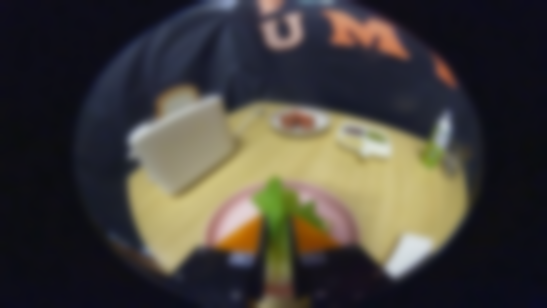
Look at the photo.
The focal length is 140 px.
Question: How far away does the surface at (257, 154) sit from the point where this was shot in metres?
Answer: Somewhere near 0.341 m.

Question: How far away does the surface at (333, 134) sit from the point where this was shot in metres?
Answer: About 0.382 m.

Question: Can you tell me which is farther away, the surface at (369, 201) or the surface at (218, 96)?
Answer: It's the surface at (218, 96).

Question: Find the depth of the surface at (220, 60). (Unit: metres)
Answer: Estimated at 0.695 m.

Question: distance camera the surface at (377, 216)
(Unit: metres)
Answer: I'd estimate 0.171 m.

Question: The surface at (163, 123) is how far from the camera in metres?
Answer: Approximately 0.169 m.

